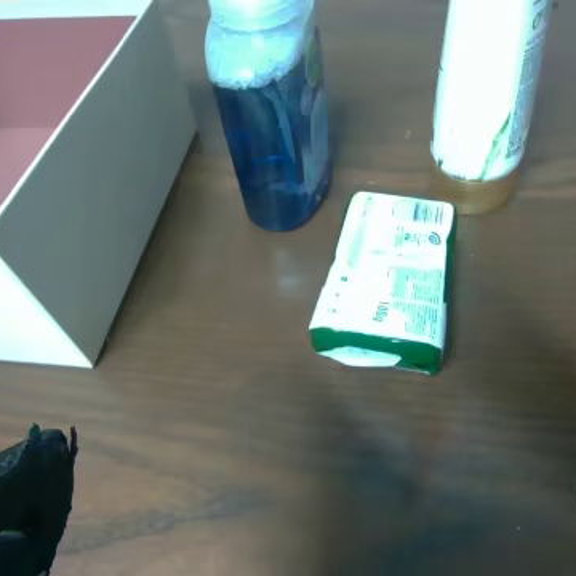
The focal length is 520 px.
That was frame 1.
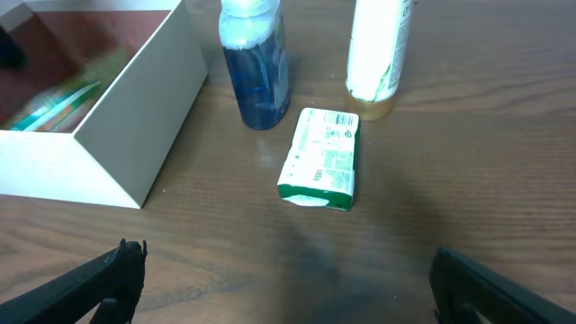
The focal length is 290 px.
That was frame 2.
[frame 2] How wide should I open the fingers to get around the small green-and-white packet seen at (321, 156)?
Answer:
5.3 cm
